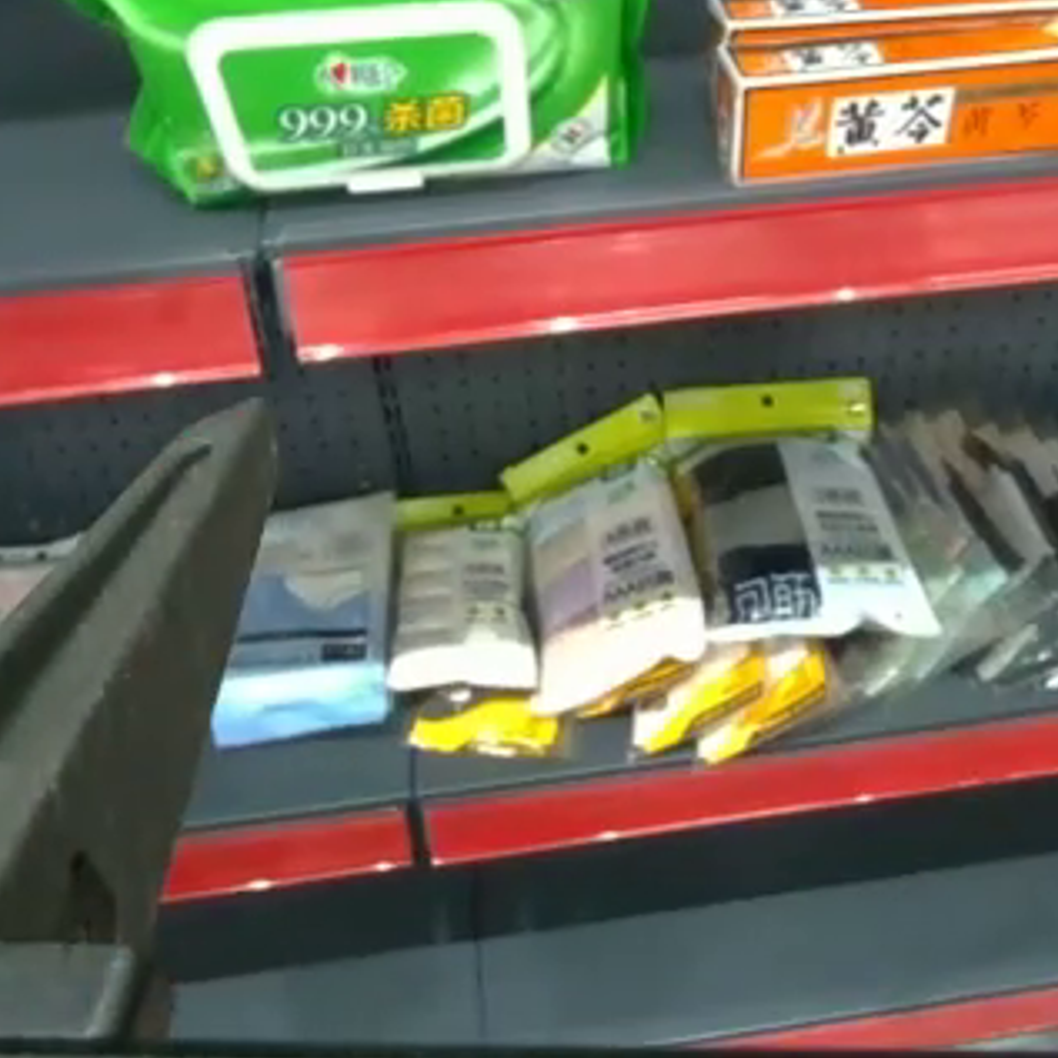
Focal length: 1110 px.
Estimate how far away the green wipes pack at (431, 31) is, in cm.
39.5
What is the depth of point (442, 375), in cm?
80.4
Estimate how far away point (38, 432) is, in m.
0.805
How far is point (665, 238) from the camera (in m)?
0.428
